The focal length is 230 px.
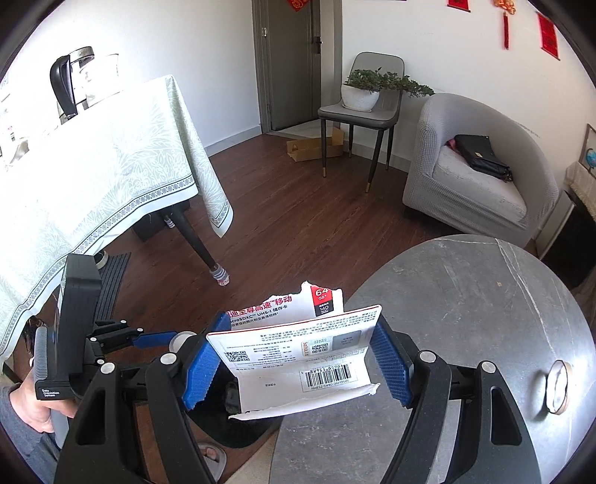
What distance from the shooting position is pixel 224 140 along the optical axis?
1.820m

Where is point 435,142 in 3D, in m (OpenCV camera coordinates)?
(0.536, -0.422, 0.696)

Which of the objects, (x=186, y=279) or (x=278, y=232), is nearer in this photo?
(x=186, y=279)

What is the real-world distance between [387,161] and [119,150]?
154.7 centimetres

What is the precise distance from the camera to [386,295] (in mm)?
192

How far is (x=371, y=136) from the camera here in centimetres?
146.1

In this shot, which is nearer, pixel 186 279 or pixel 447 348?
pixel 447 348

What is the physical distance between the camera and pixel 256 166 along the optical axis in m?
1.543

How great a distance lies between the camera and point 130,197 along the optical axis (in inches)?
15.22

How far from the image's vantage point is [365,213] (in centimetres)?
111.6

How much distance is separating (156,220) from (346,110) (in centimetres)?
121.0

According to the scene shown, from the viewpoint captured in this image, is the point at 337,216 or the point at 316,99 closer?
the point at 337,216

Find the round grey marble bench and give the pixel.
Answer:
(485, 317)

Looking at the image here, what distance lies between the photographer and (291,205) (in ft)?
3.876

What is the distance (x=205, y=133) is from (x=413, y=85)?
1617 mm

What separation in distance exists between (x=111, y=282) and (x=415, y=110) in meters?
1.988

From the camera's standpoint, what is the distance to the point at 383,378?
0.464 feet

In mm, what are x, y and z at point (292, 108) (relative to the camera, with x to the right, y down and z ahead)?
(-58, -1540, 2129)
